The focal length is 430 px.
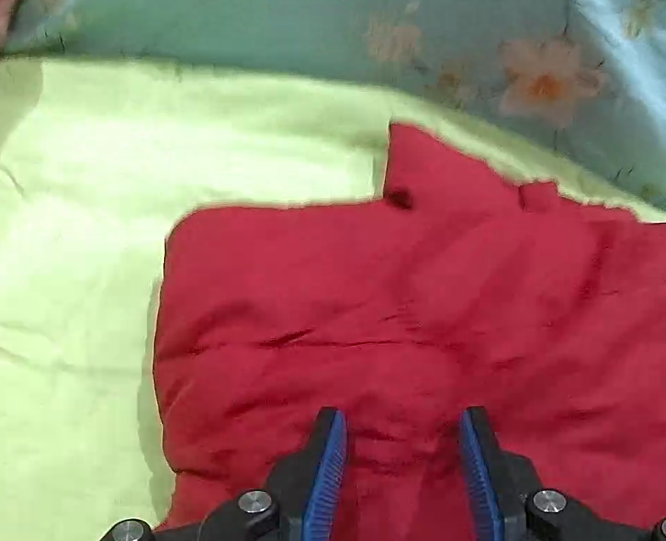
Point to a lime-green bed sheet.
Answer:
(1, 304)

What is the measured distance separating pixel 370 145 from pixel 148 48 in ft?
0.791

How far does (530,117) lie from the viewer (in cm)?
38.2

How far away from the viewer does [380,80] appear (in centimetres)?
37.5

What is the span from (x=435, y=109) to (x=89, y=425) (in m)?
0.371

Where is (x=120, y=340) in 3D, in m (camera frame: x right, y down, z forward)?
(-0.118, 0.035, 0.218)

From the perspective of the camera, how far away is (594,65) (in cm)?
32.3

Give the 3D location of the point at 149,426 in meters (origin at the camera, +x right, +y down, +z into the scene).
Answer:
(-0.093, 0.074, 0.192)

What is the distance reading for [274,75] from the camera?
1.212ft

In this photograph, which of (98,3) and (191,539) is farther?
(98,3)

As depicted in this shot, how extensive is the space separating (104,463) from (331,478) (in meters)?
0.143

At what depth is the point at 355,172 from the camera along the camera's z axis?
34.7 centimetres

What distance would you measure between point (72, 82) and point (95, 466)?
0.341 meters

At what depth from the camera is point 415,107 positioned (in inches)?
14.85

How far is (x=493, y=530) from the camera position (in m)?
0.065

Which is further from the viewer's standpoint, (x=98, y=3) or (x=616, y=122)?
(x=616, y=122)

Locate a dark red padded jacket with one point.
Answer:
(529, 312)

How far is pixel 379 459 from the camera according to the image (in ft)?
0.363

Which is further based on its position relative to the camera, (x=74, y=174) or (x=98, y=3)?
(x=98, y=3)
